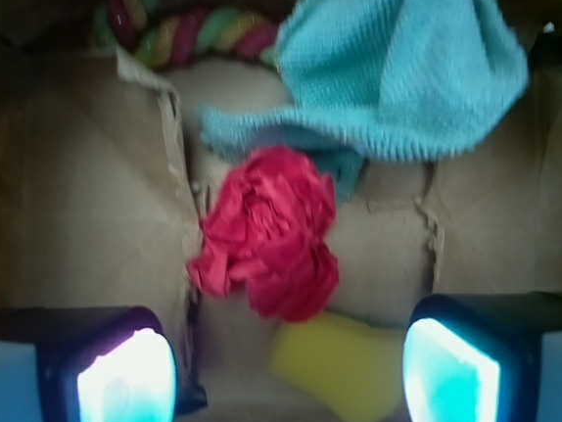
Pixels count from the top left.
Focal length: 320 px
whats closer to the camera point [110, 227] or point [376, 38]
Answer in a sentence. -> The nearer to the camera, of point [110, 227] and point [376, 38], is point [376, 38].
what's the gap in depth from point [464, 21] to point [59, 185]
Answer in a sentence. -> Seen from the camera, point [59, 185] lies further off than point [464, 21] by about 65 mm.
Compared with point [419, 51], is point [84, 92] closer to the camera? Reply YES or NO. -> NO.
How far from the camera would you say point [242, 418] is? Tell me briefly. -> The picture puts point [242, 418] at a depth of 142 mm.
